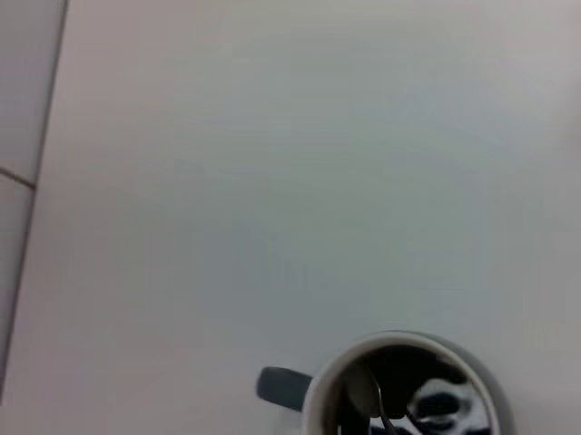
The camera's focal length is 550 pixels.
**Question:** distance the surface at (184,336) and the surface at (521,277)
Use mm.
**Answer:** 211 mm

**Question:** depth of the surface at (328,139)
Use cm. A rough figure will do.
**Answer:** 38 cm

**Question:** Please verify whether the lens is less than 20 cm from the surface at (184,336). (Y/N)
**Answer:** N

